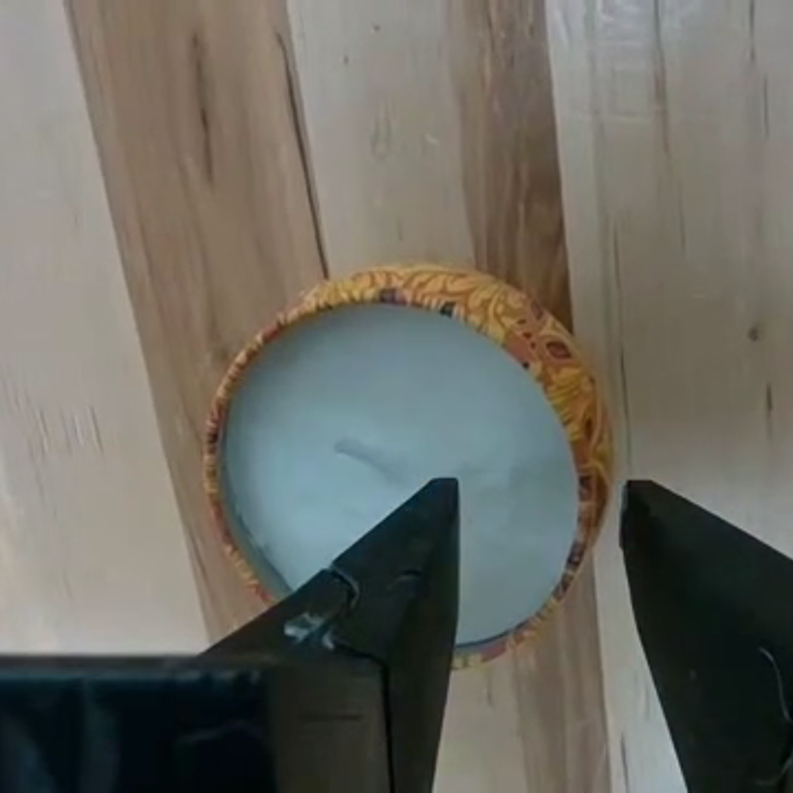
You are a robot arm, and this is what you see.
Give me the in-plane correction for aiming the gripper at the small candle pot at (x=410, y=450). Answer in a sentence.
To line the gripper up with the small candle pot at (x=410, y=450), it should move 0.8 inches to the left and 0.5 inches up.
